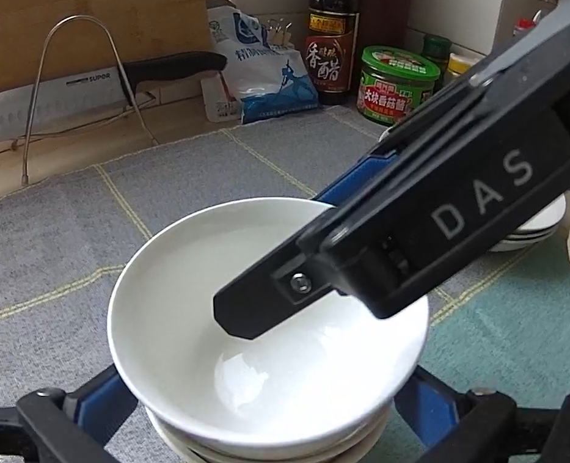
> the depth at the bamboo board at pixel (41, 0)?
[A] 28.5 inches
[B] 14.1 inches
B
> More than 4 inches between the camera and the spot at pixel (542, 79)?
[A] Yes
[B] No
B
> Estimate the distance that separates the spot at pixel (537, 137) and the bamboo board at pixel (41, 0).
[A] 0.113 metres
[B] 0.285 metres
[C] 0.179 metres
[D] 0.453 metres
D
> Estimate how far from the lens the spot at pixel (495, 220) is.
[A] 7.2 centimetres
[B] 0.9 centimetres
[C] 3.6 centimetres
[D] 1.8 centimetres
A
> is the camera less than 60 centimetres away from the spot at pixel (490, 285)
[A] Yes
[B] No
A
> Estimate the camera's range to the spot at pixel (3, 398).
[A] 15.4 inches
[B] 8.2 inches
B
